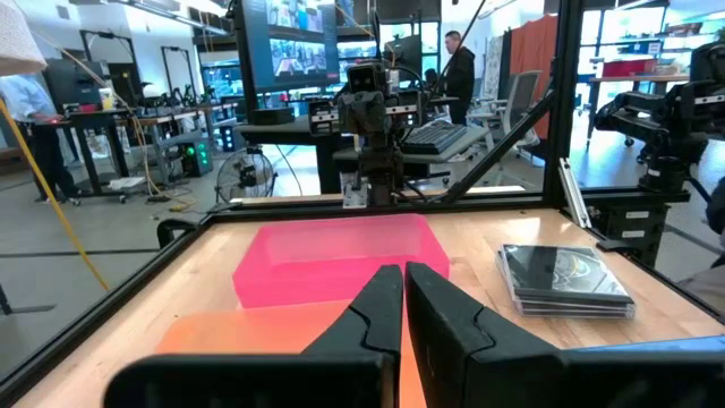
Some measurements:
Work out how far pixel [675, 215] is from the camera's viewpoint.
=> 2.618 metres
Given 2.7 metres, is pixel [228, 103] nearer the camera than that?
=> no
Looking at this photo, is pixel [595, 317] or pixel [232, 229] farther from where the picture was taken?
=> pixel [232, 229]
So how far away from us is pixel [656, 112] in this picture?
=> 0.701 metres
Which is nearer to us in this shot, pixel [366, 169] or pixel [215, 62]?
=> pixel [366, 169]
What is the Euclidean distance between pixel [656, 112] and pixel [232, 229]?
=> 0.851 metres
